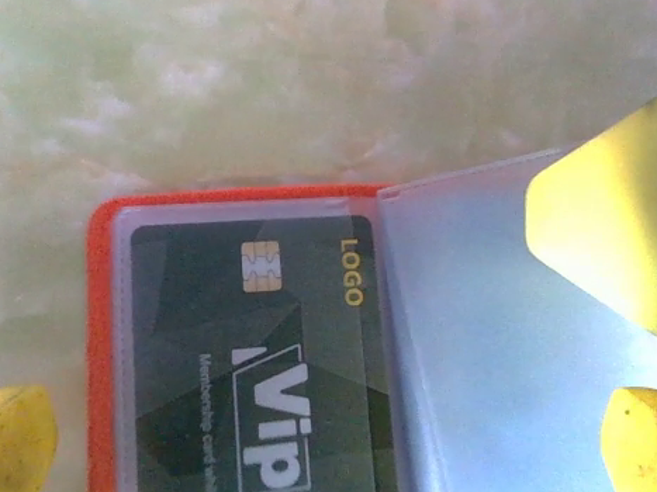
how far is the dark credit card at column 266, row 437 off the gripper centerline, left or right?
left 13 mm
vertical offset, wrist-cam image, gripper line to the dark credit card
down 28 mm
